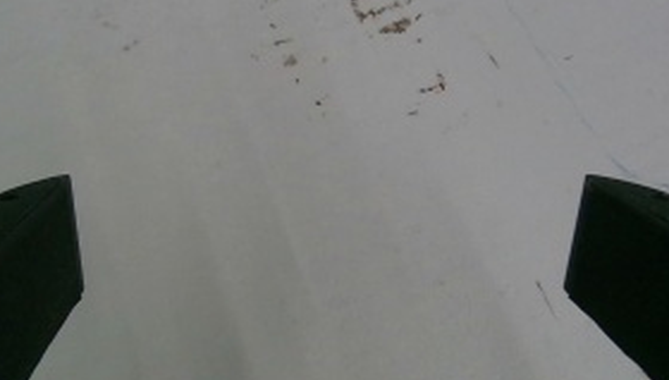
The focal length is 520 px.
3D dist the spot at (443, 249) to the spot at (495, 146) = 2.1 inches
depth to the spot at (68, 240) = 3.3 inches
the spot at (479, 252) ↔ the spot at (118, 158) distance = 5.7 inches
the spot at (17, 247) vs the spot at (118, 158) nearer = the spot at (17, 247)
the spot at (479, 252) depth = 8.5 inches
